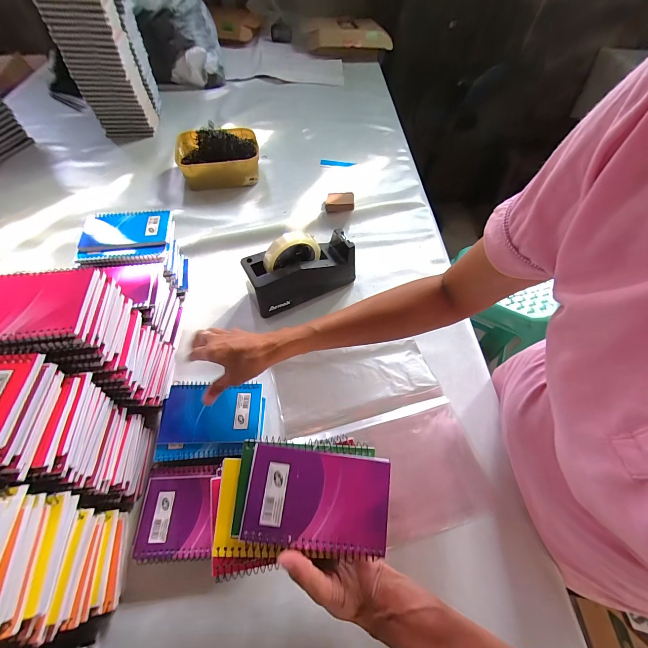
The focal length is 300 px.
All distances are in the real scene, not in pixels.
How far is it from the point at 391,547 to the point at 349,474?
160 mm

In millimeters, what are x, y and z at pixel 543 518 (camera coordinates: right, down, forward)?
(262, 232, 355)

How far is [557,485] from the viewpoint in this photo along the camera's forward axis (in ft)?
1.066

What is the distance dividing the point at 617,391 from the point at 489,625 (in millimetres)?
309

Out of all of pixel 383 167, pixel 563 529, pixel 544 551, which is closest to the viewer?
pixel 563 529

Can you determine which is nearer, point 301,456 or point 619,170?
point 619,170

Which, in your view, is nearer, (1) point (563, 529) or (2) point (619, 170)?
(2) point (619, 170)

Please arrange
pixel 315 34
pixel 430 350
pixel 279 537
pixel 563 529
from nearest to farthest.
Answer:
1. pixel 279 537
2. pixel 563 529
3. pixel 430 350
4. pixel 315 34

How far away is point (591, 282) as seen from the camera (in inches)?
7.81

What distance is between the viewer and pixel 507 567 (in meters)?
0.364

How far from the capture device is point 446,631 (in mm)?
244

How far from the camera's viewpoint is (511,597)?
342mm

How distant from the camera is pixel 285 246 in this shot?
48.0 cm

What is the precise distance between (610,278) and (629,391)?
0.234 ft

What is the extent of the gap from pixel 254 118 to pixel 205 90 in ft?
0.834

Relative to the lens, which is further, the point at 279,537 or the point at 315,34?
the point at 315,34

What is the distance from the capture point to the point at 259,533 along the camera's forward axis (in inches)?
10.34

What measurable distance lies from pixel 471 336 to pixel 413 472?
0.267 metres

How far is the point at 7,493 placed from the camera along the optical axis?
0.232 meters

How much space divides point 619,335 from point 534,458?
0.234 meters

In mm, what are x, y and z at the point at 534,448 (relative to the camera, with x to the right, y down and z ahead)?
(247, 145, 349)

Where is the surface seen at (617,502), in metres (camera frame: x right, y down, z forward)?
(0.205, 0.125, 0.208)

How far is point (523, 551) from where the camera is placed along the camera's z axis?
1.232ft
